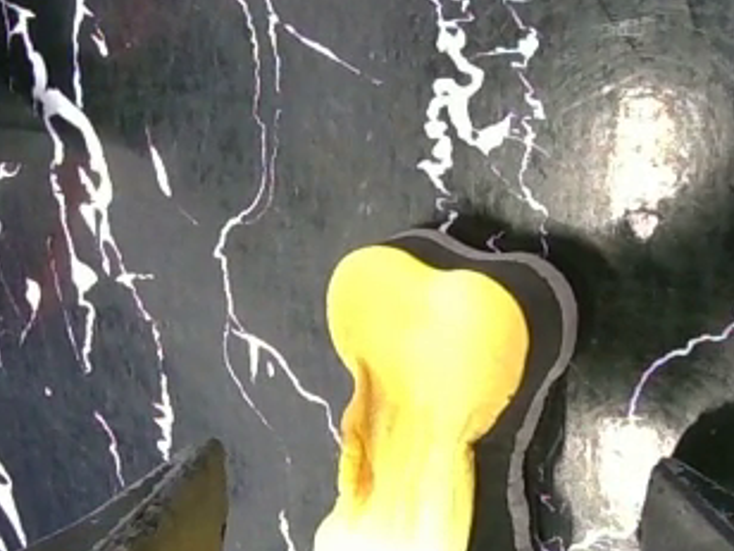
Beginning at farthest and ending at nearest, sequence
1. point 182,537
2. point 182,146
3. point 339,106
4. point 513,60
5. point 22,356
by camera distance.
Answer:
point 22,356 → point 182,146 → point 339,106 → point 513,60 → point 182,537

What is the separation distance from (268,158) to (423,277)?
52mm

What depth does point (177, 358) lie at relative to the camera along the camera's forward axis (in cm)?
20.9

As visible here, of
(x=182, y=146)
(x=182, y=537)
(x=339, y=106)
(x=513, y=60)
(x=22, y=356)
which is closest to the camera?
(x=182, y=537)

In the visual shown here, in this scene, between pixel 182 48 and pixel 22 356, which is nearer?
pixel 182 48

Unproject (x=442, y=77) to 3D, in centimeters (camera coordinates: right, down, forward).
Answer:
(1.2, -3.2, 15.4)

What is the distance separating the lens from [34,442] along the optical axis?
0.25 meters

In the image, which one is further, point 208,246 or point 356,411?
point 208,246

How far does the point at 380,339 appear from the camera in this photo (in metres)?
0.15

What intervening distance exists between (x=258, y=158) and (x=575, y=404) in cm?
7.5

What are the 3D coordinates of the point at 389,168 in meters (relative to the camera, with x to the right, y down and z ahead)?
(0.004, -0.018, 0.164)

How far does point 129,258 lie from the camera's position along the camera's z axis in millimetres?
210

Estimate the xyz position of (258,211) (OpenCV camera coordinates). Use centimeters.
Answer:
(-2.1, -1.2, 18.4)

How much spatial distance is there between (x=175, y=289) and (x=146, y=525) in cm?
9.9

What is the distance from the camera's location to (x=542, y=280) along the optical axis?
0.14 meters

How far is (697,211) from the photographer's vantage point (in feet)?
0.44

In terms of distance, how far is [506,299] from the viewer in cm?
13.4

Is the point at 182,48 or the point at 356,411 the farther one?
the point at 182,48

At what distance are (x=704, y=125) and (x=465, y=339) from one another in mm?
46

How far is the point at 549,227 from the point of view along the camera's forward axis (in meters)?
0.15

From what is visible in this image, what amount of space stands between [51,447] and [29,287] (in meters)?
0.04

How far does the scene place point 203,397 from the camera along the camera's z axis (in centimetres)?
20.7
